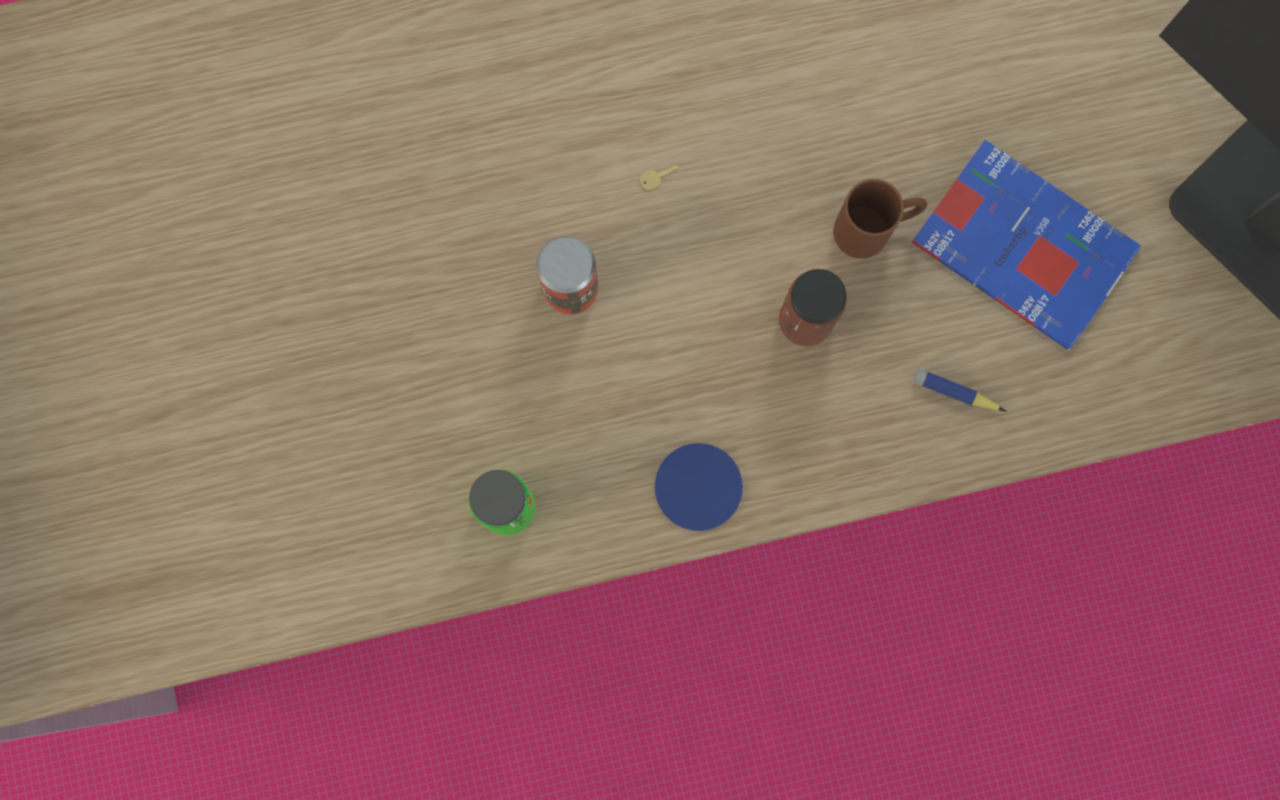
[request] Could you check if the can at pixel (x=568, y=274) is closer to the camera than 3 meters?
[reply] yes
[request] What depth does the camera see the mug at pixel (x=872, y=216) at, in metres? A rough figure will do.
[reply] 1.8 meters
[request] How far off is pixel (x=688, y=474) from the book at pixel (x=1026, y=244), in metres? A rough figure will do.
[reply] 0.5 meters
[request] Is pixel (x=728, y=556) nearer to the point the photo was taken from than the marker at pixel (x=953, y=390)?
[reply] no
[request] depth of pixel (x=688, y=474)
Give it in metres. A rough figure will do.
[reply] 1.8 meters
[request] Along the viewing direction, how far away is the book at pixel (x=1026, y=244), in metres? A rough figure will do.
[reply] 1.8 meters
[request] Is it pixel (x=1085, y=589) or pixel (x=1033, y=117) that's farther from the camera?
[reply] pixel (x=1085, y=589)
